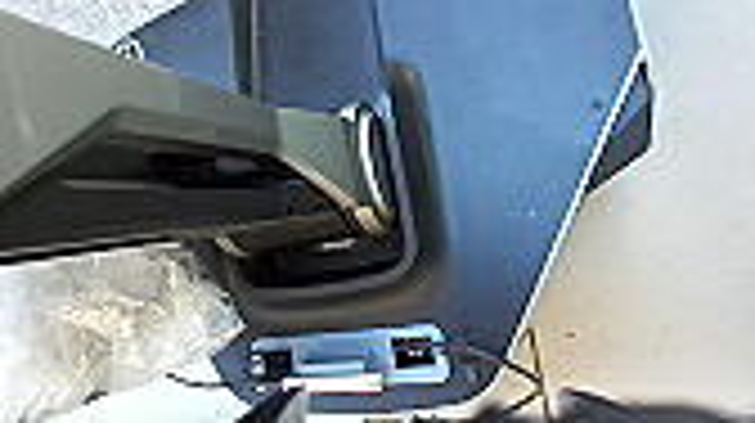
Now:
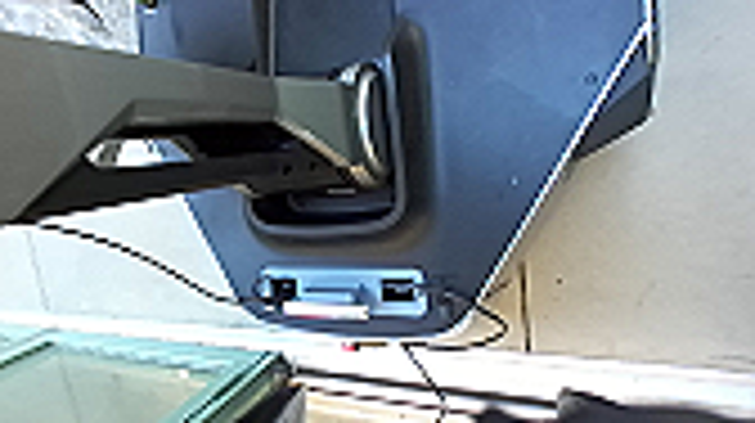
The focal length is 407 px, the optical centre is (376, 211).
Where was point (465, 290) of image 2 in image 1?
[491, 346]
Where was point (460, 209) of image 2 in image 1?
[474, 254]
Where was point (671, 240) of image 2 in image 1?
[679, 279]
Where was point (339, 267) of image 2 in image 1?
[339, 335]
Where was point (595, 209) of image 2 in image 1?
[596, 252]
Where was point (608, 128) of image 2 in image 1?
[615, 157]
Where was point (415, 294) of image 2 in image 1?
[434, 355]
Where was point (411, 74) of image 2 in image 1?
[406, 118]
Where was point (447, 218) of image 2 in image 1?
[460, 266]
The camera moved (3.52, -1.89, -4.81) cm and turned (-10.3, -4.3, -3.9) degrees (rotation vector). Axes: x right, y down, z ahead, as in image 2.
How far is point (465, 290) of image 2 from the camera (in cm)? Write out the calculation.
Match in image 1: (491, 346)
Lens distortion: small
With the camera's turn undone = (491, 346) rotated by (10.3, 4.3, 3.9) degrees = (512, 279)
Disparity in x = 512 − 465 = 47 px
Pixels from centre = 512 − 376 = 136 px
Depth = (focal length × move right − pixels from centre × move ahead) / disparity = (407 × 3.52 − 136 × (-4.81)) / 47 = (1432.64 − (-654.16)) / 47 = 2086.8 / 47 = 44.4 cm
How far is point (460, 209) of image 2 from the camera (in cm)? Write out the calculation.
Match in image 1: (474, 254)
Lens distortion: small
With the camera's turn undone = (474, 254) rotated by (10.3, 4.3, 3.9) degrees = (506, 189)
Disparity in x = 506 − 460 = 46 px
Pixels from centre = 506 − 376 = 130 px
Depth = (focal length × move right − pixels from centre × move ahead) / disparity = (407 × 3.52 − 130 × (-4.81)) / 46 = (1432.64 − (-625.3)) / 46 = 2057.94 / 46 = 44.7 cm
